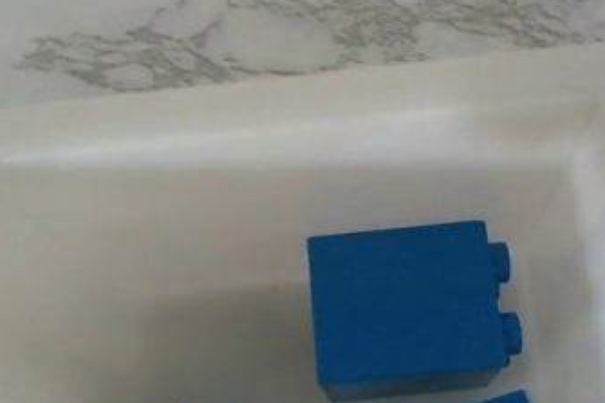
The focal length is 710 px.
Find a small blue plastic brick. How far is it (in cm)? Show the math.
Position in the image: (410, 320)
Edge pixels: (313, 320), (496, 301)
Size in pixels = √((496 − 313)² + (320 − 301)²) = 184 px
True size ≈ 3.8 cm
Distance from the camera = focal length × true size / size in pixels = 710 × 3.8 / 184 = 14.7 cm
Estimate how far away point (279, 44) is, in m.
0.21
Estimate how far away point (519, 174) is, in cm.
12.6
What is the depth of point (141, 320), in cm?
18.0
